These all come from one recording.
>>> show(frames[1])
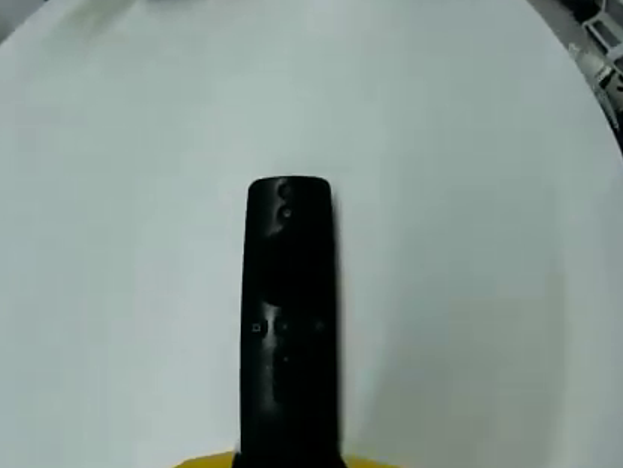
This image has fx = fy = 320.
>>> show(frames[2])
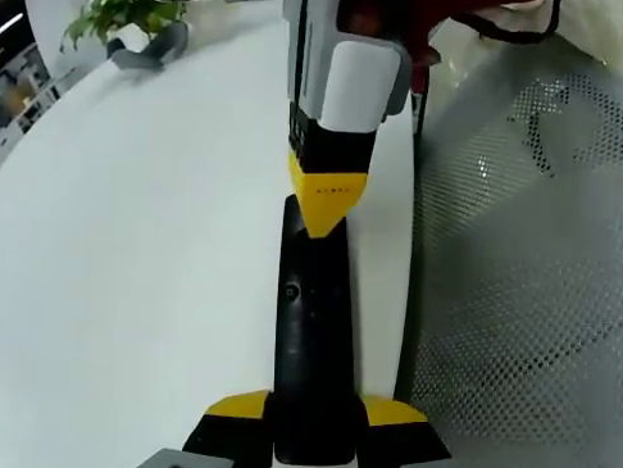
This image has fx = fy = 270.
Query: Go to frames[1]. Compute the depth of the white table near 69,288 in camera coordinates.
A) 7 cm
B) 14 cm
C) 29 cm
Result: B
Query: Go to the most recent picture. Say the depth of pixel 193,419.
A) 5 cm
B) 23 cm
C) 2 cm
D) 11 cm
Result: D
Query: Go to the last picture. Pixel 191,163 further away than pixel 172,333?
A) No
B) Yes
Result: B
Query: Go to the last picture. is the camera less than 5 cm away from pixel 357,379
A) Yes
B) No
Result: B
